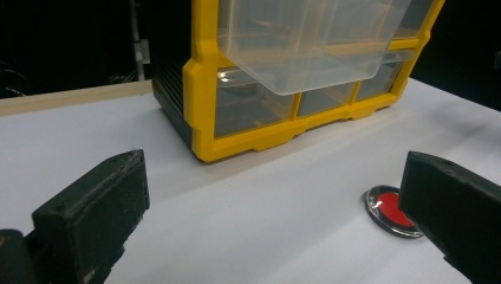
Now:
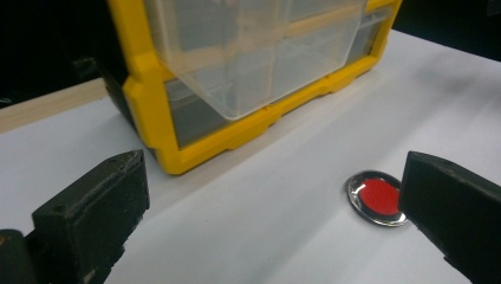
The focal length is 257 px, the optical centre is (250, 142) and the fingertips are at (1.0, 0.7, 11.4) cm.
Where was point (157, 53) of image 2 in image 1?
[218, 45]
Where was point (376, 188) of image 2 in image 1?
[393, 201]
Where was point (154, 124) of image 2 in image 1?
[201, 105]
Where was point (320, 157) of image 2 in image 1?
[340, 170]
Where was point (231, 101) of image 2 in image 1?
[281, 85]
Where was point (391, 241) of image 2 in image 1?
[407, 250]
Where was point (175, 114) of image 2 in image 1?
[218, 104]
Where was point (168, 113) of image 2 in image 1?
[214, 98]
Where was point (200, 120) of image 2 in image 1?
[234, 119]
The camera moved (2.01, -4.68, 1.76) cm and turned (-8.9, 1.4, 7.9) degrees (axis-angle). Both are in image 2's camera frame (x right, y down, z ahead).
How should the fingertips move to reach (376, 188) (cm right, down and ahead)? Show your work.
In image 1: (393, 201)
Lens distortion: small
Corrected for the turn = (393, 201) rotated by (8.9, -1.4, -7.9) degrees = (386, 141)
Disparity in y = 141 - 188 = -47 px
Pixels from centre = 141 - 142 = -1 px
Depth = (focal length * move down - pixels from centre * move ahead) / disparity = (257 * (-4.68) - (-1) * 1.76) / (-47) = (-1202.76 - (-1.76)) / (-47) = -1201 / (-47) = 25.6 cm
Right of the camera = (x - centre x) * depth / focal length = (376 - 250) * 25.6 / 257 = 12.6 cm
Down from the camera = (y - centre y) * depth / focal length = (188 - 142) * 25.6 / 257 = 4.6 cm
From the fingertips = (right, down, depth) - fingertips = (12.6, 4.6, 25.6) - (1.0, 0.7, 11.4) = (11.6, 3.9, 14.2) cm
If I closed now, would that point be between the fingertips? no
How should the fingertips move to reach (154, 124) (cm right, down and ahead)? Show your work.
In image 1: (201, 105)
Lens distortion: small
Corrected for the turn = (201, 105) rotated by (8.9, -1.4, -7.9) degrees = (185, 71)
Disparity in y = 71 - 124 = -53 px
Pixels from centre = 71 - 142 = -71 px
Depth = (focal length * move down - pixels from centre * move ahead) / disparity = (257 * (-4.68) - (-71) * 1.76) / (-53) = (-1202.76 - (-124.96)) / (-53) = -1077.8 / (-53) = 20.3 cm
Right of the camera = (x - centre x) * depth / focal length = (154 - 250) * 20.3 / 257 = -7.6 cm
Down from the camera = (y - centre y) * depth / focal length = (124 - 142) * 20.3 / 257 = -1.4 cm
From the fingertips = (right, down, depth) - fingertips = (-7.6, -1.4, 20.3) - (1.0, 0.7, 11.4) = (-8.6, -2.1, 8.9) cm
If I closed now, would that point be between the fingertips? no
